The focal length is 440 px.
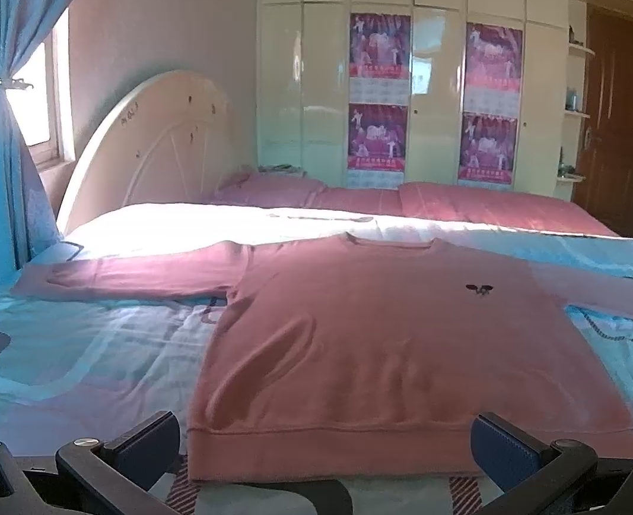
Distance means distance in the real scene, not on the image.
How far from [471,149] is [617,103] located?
154.7 centimetres

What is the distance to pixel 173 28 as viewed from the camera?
1694 mm

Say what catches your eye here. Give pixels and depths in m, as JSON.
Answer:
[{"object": "light blue patterned sheet", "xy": [60, 350], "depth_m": 0.515}, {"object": "cream wardrobe", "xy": [416, 76], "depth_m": 2.790}, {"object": "pink long-sleeved sweater", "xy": [387, 338], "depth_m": 0.567}, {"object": "brown door", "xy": [624, 124], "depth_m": 3.019}]

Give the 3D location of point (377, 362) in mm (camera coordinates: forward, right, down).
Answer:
(516, 72, 124)

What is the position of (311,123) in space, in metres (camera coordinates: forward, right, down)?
(2.989, -0.041, -0.931)

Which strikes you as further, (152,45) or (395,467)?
(152,45)

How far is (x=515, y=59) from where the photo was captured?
2.64 metres

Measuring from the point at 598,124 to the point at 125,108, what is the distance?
350.2 centimetres

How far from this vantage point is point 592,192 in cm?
327.4

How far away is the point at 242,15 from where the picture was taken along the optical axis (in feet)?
8.10

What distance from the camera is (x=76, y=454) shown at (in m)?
0.08

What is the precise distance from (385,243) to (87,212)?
844mm

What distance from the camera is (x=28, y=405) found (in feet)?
1.34

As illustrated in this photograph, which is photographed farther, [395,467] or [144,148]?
[144,148]

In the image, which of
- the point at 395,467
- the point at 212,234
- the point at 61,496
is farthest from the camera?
the point at 212,234

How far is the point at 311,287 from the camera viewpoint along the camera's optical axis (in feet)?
2.30

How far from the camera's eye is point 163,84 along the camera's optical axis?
5.011ft

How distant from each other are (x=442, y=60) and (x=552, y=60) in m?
0.81
